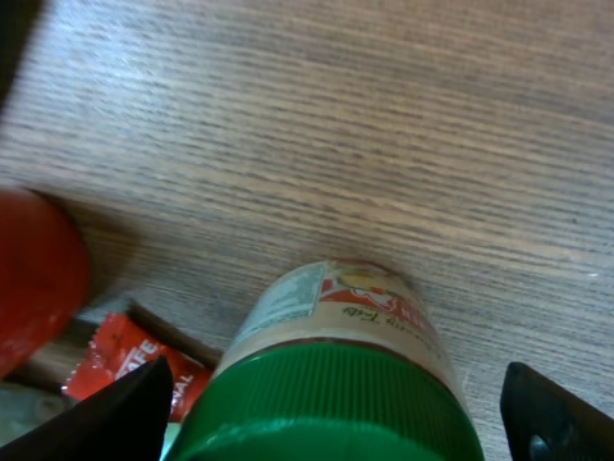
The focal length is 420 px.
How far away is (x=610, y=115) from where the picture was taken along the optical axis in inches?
4.76

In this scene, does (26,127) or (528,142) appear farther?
(26,127)

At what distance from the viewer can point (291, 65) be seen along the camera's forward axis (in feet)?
0.428

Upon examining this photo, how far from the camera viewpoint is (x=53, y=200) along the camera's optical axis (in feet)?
0.496

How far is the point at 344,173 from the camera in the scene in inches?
5.34

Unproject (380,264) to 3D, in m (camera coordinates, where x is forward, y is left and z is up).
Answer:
(0.141, -0.025, -0.012)

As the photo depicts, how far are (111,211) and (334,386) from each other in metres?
0.113

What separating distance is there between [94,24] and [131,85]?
2.1 cm

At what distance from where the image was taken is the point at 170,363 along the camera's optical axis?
0.150 metres

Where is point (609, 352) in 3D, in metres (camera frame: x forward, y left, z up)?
(0.137, -0.106, -0.043)

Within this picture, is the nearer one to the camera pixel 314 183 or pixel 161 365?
pixel 161 365

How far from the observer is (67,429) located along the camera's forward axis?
0.065m

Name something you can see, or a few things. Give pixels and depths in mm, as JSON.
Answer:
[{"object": "green ribbed lid", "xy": [329, 410], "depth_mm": 63}, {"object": "beige label", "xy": [340, 307], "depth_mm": 96}]

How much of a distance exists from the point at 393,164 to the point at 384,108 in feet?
0.059

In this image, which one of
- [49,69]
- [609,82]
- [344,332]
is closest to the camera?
[344,332]

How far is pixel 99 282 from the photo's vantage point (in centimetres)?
15.6

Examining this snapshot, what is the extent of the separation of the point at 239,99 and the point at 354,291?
2.87 inches

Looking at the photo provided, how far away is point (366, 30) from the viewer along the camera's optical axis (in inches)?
4.93
